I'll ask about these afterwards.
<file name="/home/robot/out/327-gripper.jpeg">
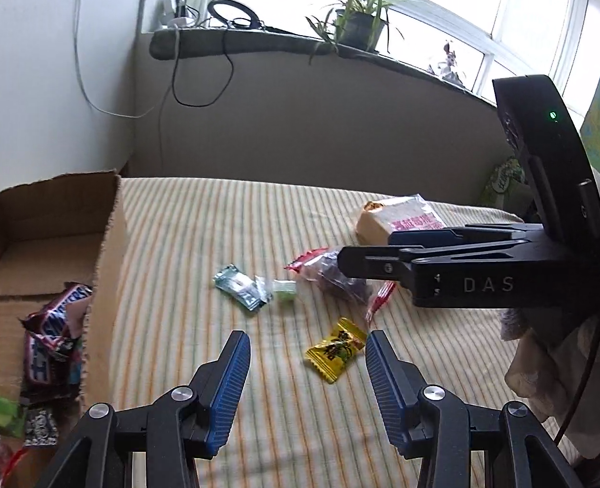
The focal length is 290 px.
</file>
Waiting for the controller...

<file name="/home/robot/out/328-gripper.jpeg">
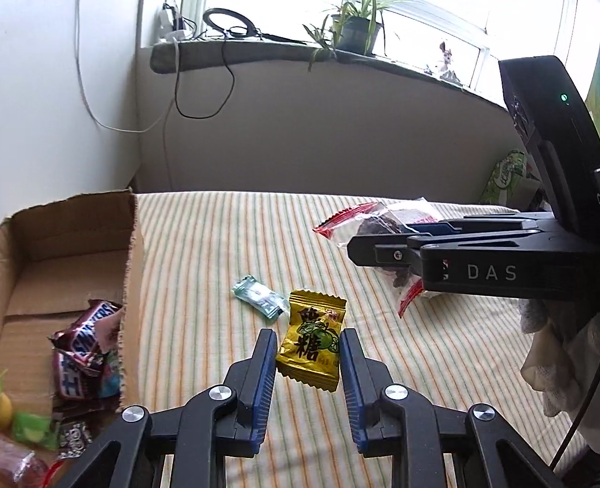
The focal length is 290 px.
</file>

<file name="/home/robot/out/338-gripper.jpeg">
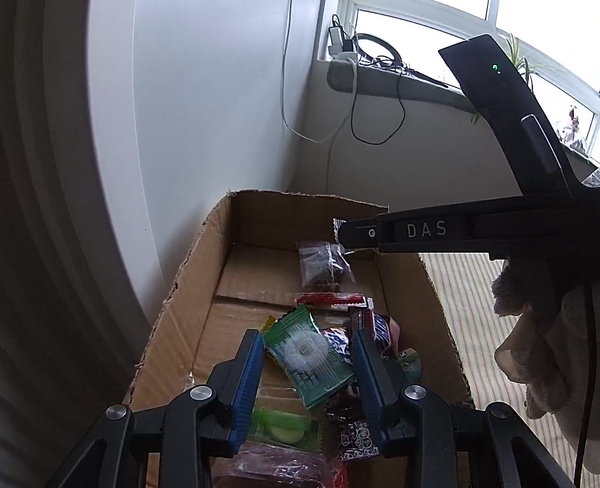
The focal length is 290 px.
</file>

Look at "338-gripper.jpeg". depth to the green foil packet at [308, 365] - 104 mm
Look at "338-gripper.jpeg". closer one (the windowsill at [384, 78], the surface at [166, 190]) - The surface at [166, 190]
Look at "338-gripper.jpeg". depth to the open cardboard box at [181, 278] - 172 mm
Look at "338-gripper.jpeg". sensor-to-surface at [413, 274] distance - 217 mm
